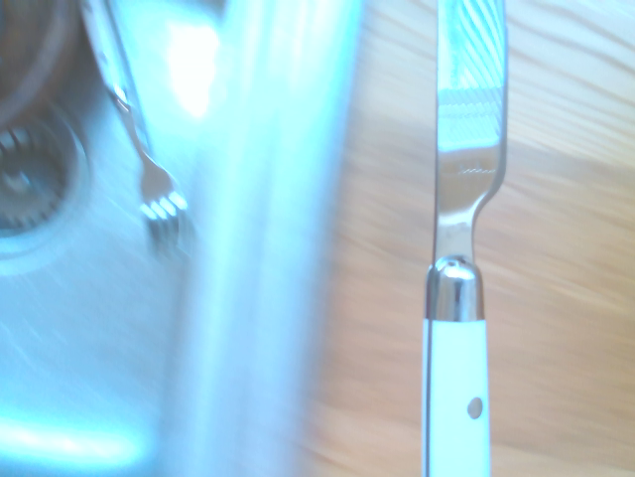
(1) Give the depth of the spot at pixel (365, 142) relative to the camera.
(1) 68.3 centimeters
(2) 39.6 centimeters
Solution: (2) 39.6 centimeters
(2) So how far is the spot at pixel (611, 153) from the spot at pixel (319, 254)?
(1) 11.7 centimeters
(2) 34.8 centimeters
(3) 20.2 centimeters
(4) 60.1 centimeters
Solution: (3) 20.2 centimeters
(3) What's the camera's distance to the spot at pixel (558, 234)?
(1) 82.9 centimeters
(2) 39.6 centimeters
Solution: (2) 39.6 centimeters
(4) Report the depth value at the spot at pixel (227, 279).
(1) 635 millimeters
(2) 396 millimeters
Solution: (2) 396 millimeters
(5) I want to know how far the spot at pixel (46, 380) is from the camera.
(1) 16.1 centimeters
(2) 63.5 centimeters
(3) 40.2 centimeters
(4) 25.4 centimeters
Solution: (3) 40.2 centimeters
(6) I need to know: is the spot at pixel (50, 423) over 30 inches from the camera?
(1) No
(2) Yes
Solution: (1) No
